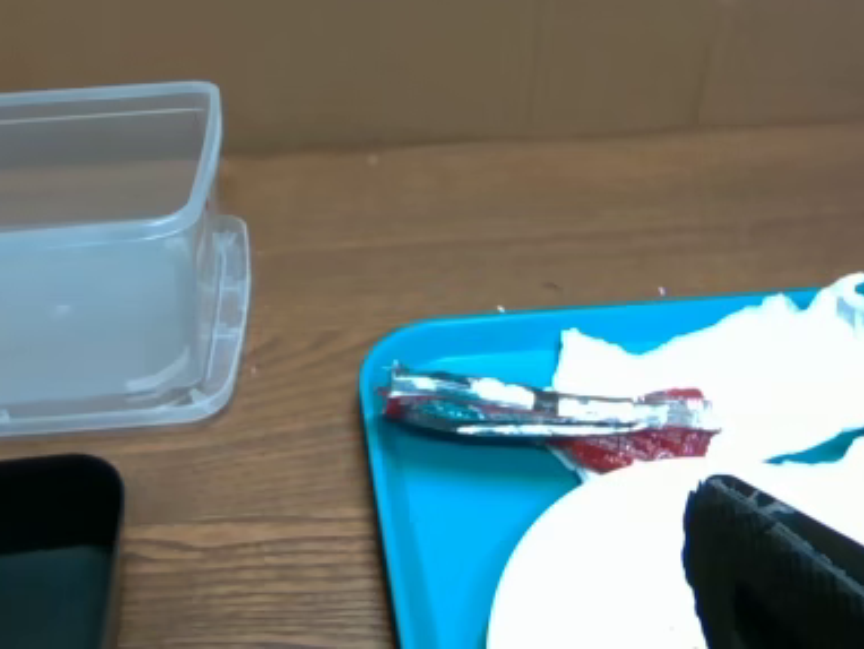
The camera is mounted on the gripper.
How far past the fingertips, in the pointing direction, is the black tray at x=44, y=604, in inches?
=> 4.3
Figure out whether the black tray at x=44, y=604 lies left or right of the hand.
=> left
